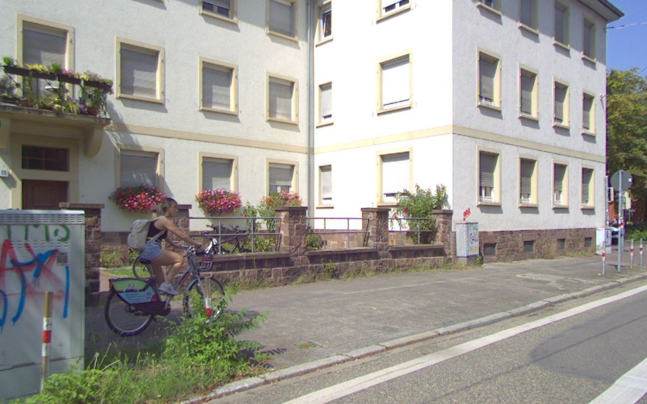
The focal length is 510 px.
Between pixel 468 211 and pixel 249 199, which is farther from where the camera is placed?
pixel 249 199

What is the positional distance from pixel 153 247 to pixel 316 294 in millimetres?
3858

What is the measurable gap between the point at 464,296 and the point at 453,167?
6.20 m

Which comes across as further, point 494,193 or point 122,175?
point 494,193

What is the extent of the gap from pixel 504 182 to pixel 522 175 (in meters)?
1.16

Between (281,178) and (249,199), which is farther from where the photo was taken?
(281,178)

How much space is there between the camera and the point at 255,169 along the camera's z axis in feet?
57.8

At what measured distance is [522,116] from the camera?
18101 mm

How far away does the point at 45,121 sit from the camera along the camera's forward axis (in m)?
12.6

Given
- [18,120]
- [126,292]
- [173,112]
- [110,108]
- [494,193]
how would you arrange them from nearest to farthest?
[126,292] → [18,120] → [110,108] → [173,112] → [494,193]

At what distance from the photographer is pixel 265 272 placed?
1022cm

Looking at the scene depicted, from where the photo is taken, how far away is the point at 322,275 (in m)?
11.3

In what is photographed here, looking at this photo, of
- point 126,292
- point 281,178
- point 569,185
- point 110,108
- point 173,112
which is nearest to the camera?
point 126,292

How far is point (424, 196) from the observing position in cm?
1531

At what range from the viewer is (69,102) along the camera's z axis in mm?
12485

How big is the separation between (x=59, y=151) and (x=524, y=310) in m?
12.6

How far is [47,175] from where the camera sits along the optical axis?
12809 millimetres

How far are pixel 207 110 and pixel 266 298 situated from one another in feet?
29.8

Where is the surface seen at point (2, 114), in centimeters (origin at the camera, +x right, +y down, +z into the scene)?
(-762, -201, 1143)

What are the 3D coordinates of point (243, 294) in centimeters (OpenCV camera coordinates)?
(-149, 165, 925)

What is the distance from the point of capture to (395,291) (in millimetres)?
10088

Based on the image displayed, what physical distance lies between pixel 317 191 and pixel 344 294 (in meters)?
10.1

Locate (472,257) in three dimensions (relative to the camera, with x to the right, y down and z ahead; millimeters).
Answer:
(4276, 1557, 15062)
